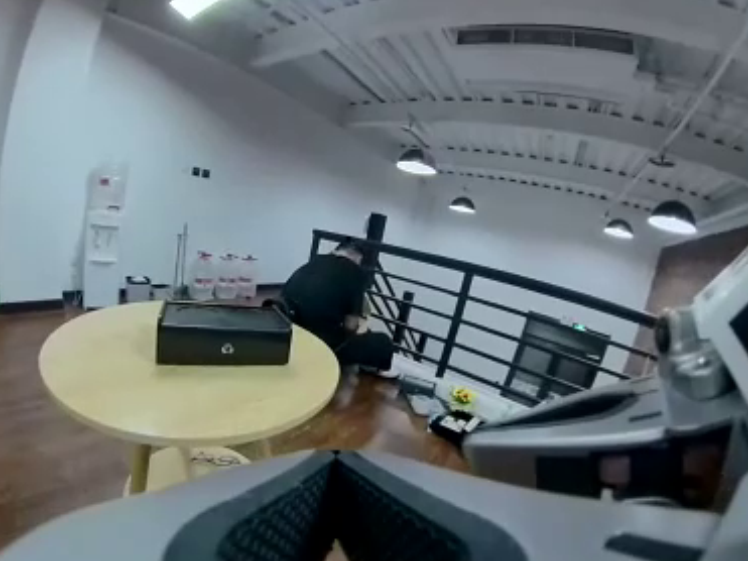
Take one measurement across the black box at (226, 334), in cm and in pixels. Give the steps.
Physical size ≈ 23.4 cm
Edge pixels: (158, 332), (291, 336)
Apparent size = √((291 − 158)² + (336 − 332)²) = 133 px
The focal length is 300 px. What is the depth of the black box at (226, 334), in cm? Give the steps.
Depth = focal length × physical size / apparent size = 300 × 23.4 / 133 = 52.8 cm
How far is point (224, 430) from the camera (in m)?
0.36
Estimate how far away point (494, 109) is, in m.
2.97
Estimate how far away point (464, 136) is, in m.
4.24
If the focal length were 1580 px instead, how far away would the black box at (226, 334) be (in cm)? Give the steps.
Depth = focal length × physical size / apparent size = 1580 × 23.4 / 133 = 278.0 cm
